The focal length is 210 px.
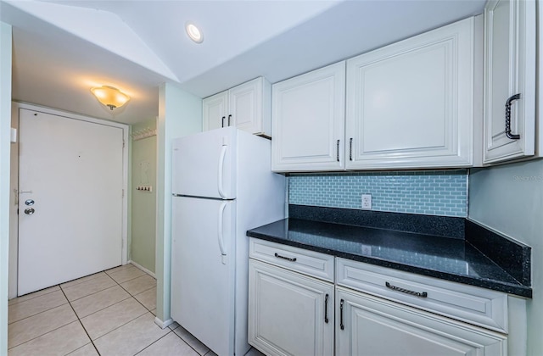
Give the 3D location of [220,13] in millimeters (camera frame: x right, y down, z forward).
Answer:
(-304, -977, 1236)

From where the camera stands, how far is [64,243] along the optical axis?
257cm

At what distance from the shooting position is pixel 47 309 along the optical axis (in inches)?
80.9

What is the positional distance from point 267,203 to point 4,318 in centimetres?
169

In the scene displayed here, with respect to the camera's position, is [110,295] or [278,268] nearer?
[278,268]

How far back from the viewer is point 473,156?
1.08 m

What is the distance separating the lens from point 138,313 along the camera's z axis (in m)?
2.02

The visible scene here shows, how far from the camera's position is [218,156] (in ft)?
4.79

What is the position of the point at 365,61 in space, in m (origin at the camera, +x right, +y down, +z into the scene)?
(0.61, -0.76, 1.36)

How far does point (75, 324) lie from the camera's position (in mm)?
1854

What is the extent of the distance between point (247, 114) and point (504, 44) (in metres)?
1.46

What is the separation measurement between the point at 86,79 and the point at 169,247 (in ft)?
5.25

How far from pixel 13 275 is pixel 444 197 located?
408cm

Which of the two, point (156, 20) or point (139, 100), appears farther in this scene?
point (139, 100)

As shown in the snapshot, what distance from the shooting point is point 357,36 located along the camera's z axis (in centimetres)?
122

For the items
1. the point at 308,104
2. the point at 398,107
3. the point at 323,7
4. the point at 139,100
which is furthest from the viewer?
the point at 139,100

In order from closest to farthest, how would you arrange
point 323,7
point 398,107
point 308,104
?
1. point 323,7
2. point 398,107
3. point 308,104

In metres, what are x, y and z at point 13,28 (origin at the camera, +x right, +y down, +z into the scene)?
(-1.45, -0.84, 1.17)

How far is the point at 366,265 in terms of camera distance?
106cm

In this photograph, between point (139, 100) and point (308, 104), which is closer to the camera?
point (308, 104)

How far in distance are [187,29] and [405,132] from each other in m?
1.53

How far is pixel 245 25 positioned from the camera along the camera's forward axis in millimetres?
1246

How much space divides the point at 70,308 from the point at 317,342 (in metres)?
2.44
